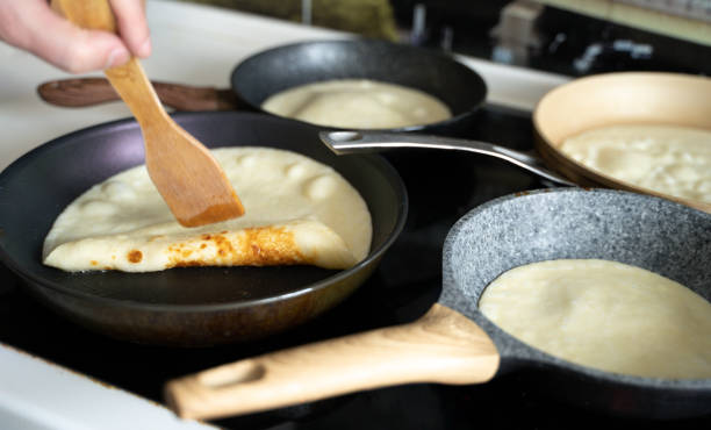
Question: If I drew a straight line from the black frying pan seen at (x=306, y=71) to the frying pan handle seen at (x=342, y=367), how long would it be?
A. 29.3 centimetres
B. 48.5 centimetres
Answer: B

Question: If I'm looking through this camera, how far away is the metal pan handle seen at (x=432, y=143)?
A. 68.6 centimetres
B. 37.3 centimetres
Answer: A

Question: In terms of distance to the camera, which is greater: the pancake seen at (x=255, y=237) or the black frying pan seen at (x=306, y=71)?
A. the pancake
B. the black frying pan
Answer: B

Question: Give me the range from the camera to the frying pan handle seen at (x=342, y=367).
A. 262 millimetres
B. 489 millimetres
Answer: B

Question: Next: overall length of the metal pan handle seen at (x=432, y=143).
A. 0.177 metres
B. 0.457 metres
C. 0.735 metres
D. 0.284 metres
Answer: A

